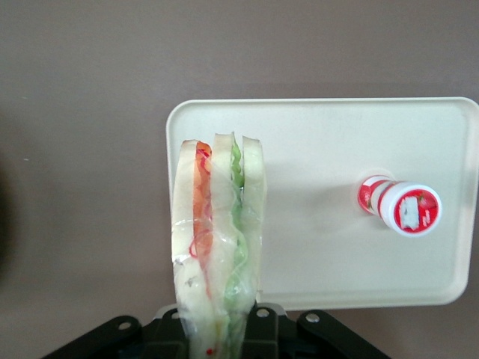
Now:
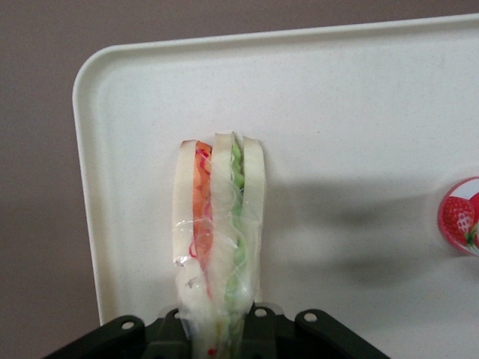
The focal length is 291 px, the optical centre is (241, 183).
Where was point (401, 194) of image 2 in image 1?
[340, 183]
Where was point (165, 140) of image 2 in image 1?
hidden
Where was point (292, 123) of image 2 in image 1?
[286, 145]
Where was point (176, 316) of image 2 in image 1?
on the gripper
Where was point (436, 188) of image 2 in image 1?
[357, 181]
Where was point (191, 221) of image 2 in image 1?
moved
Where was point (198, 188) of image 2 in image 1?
moved
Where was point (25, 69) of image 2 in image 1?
[132, 107]
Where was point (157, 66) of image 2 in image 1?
[213, 110]
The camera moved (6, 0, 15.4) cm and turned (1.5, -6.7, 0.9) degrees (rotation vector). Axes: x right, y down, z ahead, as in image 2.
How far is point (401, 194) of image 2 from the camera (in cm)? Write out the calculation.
Same point in image 1: (340, 183)
Lens distortion: small
With the camera's turn undone = (340, 183) rotated by (-1.5, 6.7, -0.9) degrees = (380, 189)
Shift in x = 380 - 401 = -21 px
Pixels from centre = 380 - 241 = 139 px
Depth = (focal length × move right - pixels from centre × move ahead) / shift = (291 × 6 - 139 × 15.4) / (-21) = (1746 - 2140.6) / (-21) = -394.6 / (-21) = 18.8 cm
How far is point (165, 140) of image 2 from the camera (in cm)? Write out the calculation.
Same point in image 1: hidden, so can't triangulate
Estimated depth ≈ 19.0 cm
